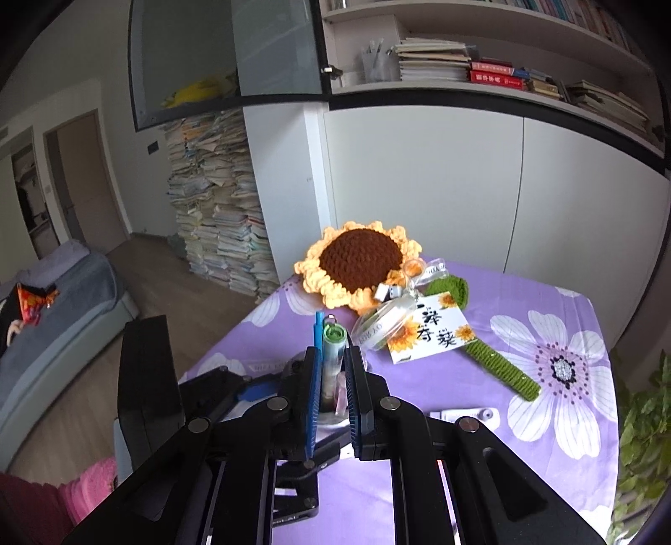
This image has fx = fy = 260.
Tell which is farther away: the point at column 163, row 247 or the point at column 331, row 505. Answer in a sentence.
The point at column 163, row 247 is further.

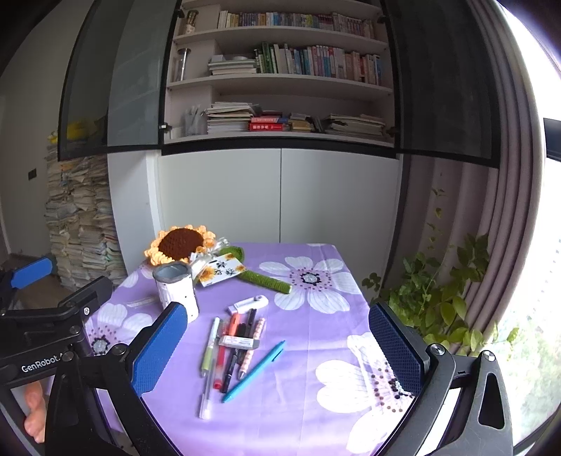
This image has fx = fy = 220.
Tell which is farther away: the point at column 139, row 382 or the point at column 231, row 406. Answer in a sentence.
The point at column 231, row 406 is further.

